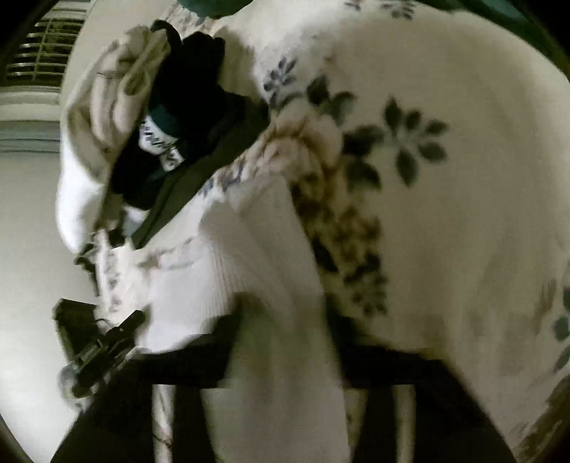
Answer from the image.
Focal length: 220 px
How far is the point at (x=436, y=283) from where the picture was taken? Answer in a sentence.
Looking through the camera, the point at (x=436, y=283) is about 3.8 inches away.
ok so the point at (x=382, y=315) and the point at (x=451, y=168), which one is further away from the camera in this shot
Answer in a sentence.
Of the pair the point at (x=382, y=315) and the point at (x=451, y=168), the one farther out is the point at (x=382, y=315).
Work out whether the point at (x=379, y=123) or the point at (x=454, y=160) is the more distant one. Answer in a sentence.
Depth comparison of the point at (x=379, y=123) and the point at (x=454, y=160): the farther is the point at (x=379, y=123).
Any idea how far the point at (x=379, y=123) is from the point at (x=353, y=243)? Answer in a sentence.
The real-world distance between the point at (x=379, y=123) and the point at (x=353, y=243) is approximately 3.0 inches.
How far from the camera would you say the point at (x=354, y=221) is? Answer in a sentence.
Relative to the camera, the point at (x=354, y=221) sits at a depth of 4.9 inches.
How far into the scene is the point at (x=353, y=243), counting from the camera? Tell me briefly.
The depth of the point at (x=353, y=243) is 4.9 inches.
